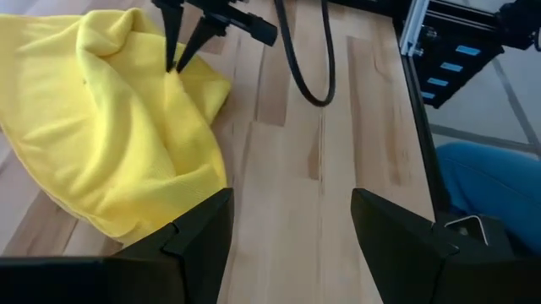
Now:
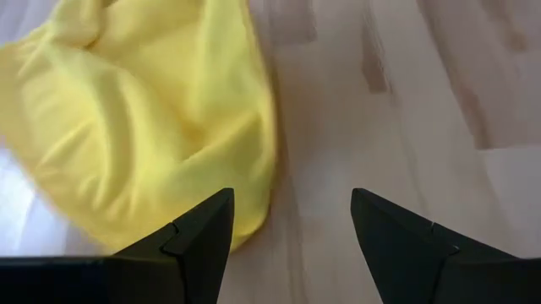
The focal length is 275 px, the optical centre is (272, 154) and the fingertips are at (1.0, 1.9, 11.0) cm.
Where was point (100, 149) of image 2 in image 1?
[88, 146]
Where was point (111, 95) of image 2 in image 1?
[122, 109]
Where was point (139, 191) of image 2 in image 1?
[119, 191]
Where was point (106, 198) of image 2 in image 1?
[83, 188]
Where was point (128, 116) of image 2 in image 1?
[129, 131]
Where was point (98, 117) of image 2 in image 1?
[102, 122]
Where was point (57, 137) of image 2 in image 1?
[47, 119]
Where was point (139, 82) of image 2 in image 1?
[146, 110]
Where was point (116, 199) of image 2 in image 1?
[91, 192]
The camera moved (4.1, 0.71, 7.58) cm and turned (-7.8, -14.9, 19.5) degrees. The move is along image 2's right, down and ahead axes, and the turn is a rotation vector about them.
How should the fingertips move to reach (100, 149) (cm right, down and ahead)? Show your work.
Match in image 1: (88, 146)
Lens distortion: small
Without the rotation = (88, 146) rotated by (7.8, 14.9, -19.5) degrees = (178, 155)
Parallax in x = 178 - 100 = 78 px
Pixels from centre = 178 - 272 = -94 px
Depth = (focal length * move right - pixels from centre * move ahead) / parallax = (275 * 4.1 - (-94) * 7.58) / 78 = (1127.5 - (-712.52)) / 78 = 1840.02 / 78 = 23.6 cm
Right of the camera ≈ -15.0 cm
Down from the camera ≈ -0.4 cm
From the fingertips = (right, down, depth) - fingertips = (-15.0, -0.4, 23.6) - (1.0, 1.9, 11.0) = (-16.0, -2.3, 12.6) cm
Between the fingers? no
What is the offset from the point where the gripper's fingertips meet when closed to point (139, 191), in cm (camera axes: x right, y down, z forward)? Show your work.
Match in image 1: (119, 191)
Lens distortion: small
Without the rotation = (119, 191) rotated by (7.8, 14.9, -19.5) degrees = (215, 184)
Parallax in x = 215 - 139 = 76 px
Pixels from centre = 215 - 272 = -57 px
Depth = (focal length * move right - pixels from centre * move ahead) / parallax = (275 * 4.1 - (-57) * 7.58) / 76 = (1127.5 - (-432.06)) / 76 = 1559.56 / 76 = 20.5 cm
Right of the camera = (x - centre x) * depth / focal length = (139 - 272) * 20.5 / 275 = -9.9 cm
Down from the camera = (y - centre y) * depth / focal length = (191 - 154) * 20.5 / 275 = 2.8 cm
From the fingertips = (right, down, depth) - fingertips = (-9.9, 2.8, 20.5) - (1.0, 1.9, 11.0) = (-10.9, 0.9, 9.5) cm
Between the fingers? no
